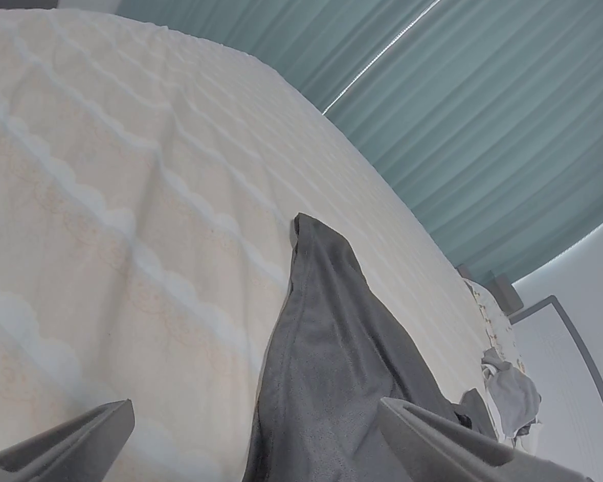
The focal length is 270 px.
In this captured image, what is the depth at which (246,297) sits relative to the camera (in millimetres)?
178

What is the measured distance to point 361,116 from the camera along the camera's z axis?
148.0 centimetres

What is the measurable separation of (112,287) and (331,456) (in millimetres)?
169

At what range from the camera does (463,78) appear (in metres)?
1.27

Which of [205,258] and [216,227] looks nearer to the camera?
[205,258]

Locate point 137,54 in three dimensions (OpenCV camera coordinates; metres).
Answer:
(-0.222, -0.283, 0.302)

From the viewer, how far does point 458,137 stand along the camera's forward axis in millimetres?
1422

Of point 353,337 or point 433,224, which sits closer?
point 353,337

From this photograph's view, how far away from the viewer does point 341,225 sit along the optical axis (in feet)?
1.34

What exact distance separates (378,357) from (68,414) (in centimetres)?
25.8

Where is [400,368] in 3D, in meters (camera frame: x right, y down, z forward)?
(0.113, 0.136, 0.270)

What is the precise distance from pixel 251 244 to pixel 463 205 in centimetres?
175.6

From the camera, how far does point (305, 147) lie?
0.55 metres

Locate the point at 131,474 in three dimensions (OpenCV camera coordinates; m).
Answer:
(-0.066, 0.095, 0.068)

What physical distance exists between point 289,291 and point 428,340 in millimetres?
323

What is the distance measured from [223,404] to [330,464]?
86mm

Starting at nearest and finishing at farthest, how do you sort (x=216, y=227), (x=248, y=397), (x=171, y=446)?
(x=171, y=446), (x=248, y=397), (x=216, y=227)

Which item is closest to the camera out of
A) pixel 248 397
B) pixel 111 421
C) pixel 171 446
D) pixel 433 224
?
pixel 111 421

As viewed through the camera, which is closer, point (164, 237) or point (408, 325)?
point (164, 237)

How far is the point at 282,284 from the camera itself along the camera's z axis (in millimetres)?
218

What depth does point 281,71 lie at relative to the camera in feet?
4.73

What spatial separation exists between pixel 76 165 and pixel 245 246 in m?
0.14

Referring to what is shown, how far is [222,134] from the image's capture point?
313 mm
